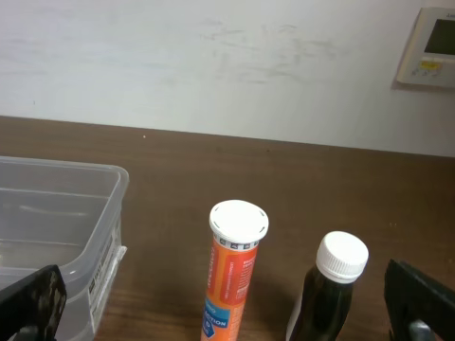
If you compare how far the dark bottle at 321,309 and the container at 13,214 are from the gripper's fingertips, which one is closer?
The dark bottle.
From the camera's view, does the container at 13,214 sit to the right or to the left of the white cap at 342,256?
Left.
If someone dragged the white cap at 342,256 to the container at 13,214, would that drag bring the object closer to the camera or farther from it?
Farther.
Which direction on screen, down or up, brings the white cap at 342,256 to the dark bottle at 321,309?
Down.
